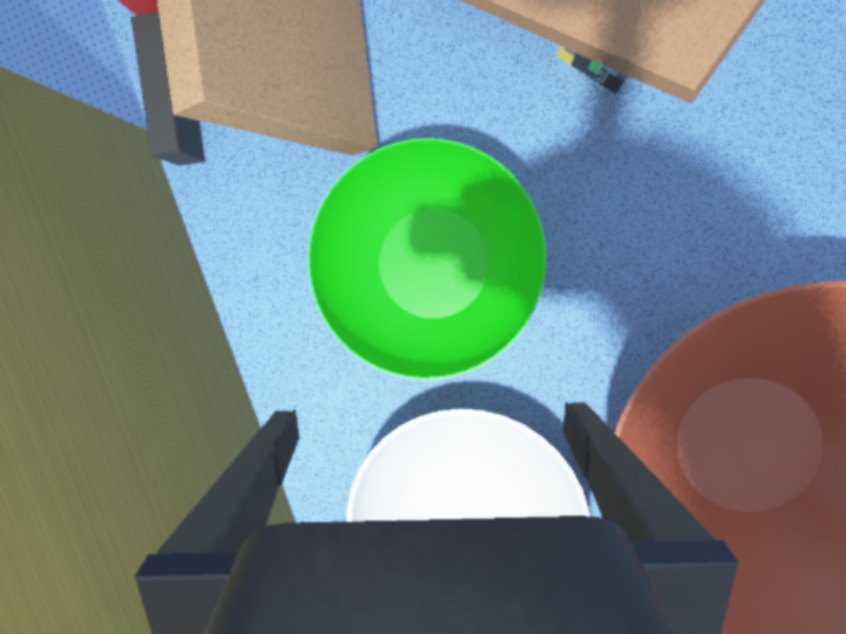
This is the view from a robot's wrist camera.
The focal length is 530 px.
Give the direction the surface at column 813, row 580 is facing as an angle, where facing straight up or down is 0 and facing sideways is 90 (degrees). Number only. 51
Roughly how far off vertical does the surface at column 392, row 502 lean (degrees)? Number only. 54
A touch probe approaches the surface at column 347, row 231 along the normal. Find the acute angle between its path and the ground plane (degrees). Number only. 38
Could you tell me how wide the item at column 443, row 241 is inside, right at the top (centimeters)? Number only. 13.7
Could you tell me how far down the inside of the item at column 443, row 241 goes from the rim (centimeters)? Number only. 5.0
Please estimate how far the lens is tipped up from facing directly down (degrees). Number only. 8
